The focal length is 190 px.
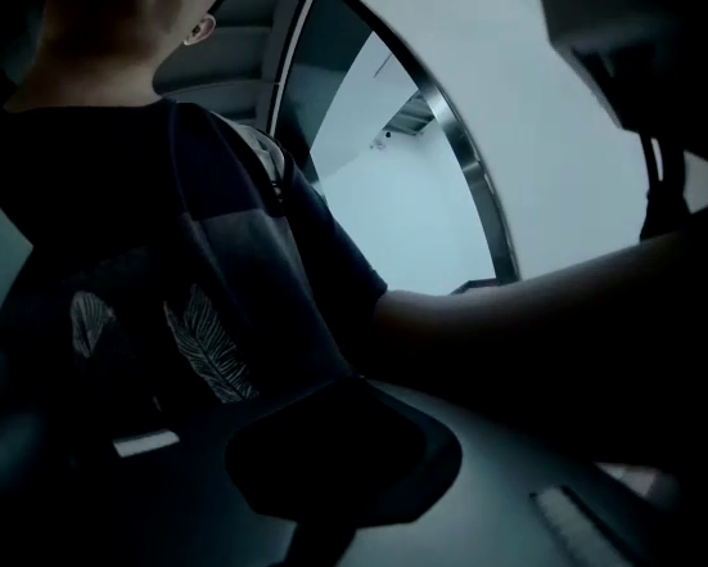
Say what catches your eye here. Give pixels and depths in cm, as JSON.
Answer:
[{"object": "curved dark strip", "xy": [470, 179], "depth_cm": 41.0}, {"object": "white wall", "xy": [443, 202], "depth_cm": 330.7}]

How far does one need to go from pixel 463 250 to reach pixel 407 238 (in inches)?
51.12

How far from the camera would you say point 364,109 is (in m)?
1.659

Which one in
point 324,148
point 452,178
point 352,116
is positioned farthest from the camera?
point 452,178

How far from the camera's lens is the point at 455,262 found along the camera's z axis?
3317 millimetres

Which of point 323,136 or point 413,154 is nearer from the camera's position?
point 323,136

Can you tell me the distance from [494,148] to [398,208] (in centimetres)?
264.7

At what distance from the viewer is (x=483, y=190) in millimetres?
395

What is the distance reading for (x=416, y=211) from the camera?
117.76 inches

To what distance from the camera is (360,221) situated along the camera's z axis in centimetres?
252.6

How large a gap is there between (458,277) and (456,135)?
3.387m

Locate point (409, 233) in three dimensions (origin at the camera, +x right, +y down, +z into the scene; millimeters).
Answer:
(853, -776, 2892)

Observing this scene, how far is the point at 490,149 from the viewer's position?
35.3cm

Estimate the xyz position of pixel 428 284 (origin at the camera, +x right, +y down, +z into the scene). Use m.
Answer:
(1.201, 0.020, 3.017)

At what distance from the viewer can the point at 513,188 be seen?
0.348 m

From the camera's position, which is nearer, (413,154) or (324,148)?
(324,148)

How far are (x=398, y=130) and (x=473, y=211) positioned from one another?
198.4 centimetres

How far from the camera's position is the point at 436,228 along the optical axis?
3156 mm
